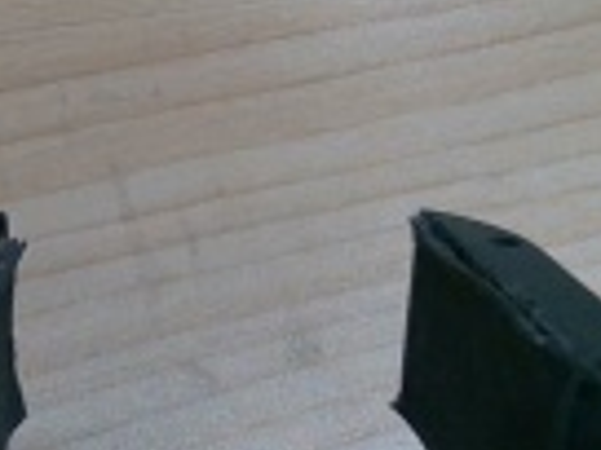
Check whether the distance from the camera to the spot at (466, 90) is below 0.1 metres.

No

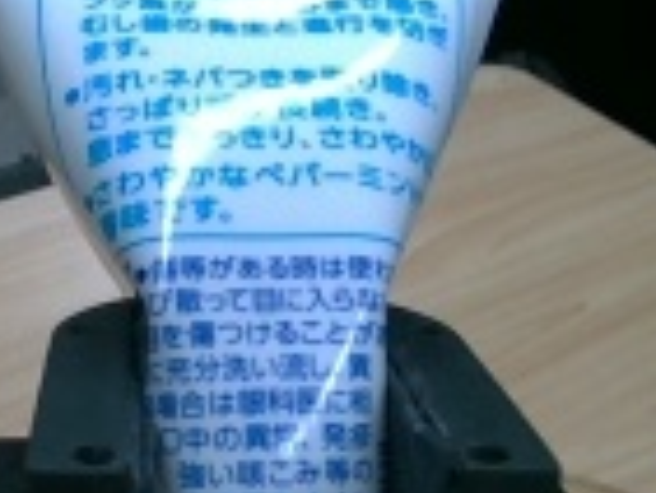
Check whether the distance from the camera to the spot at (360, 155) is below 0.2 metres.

Yes

